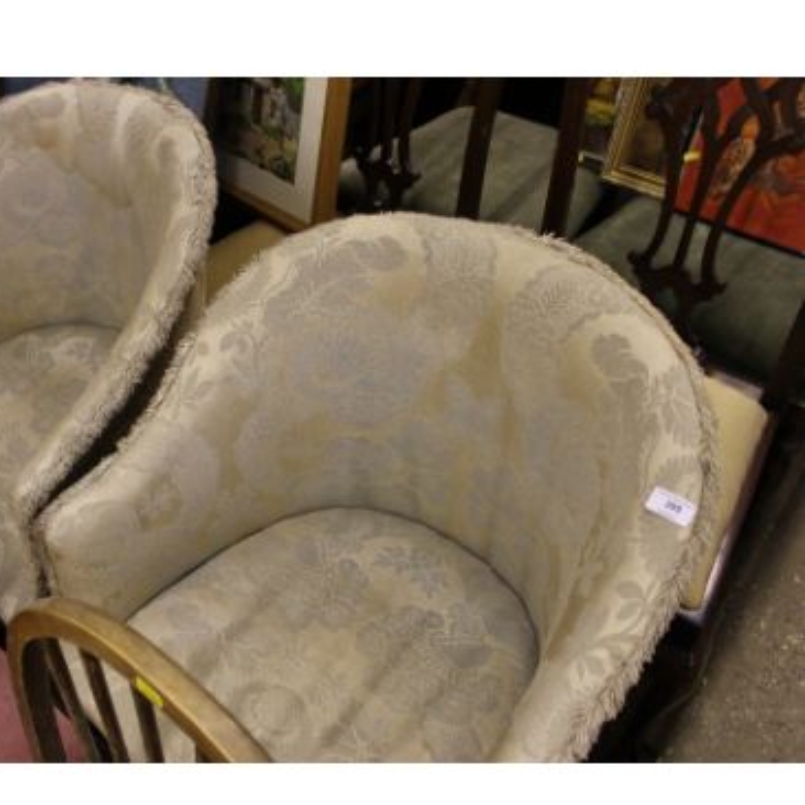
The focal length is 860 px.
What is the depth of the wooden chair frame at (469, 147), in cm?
131.7
